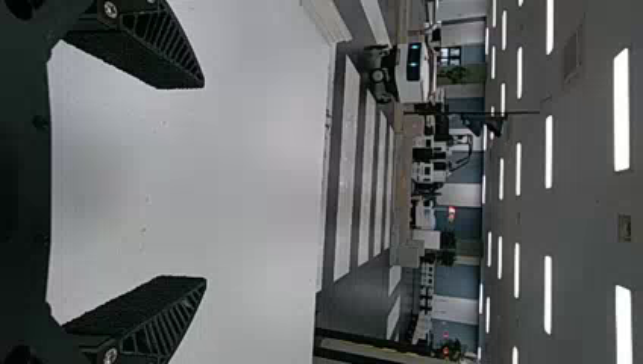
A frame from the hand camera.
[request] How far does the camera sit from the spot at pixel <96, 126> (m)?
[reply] Roughly 0.22 m
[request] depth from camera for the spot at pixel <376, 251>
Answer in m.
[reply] Roughly 5.10 m
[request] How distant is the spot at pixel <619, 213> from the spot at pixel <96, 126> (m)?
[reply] Roughly 4.48 m
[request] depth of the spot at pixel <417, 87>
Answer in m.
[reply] Roughly 4.35 m
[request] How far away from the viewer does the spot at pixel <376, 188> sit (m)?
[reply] Roughly 4.94 m
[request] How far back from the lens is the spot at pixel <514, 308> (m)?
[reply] Roughly 7.50 m
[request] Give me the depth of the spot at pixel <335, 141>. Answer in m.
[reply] Roughly 3.05 m
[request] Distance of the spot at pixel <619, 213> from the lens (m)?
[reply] Roughly 3.36 m
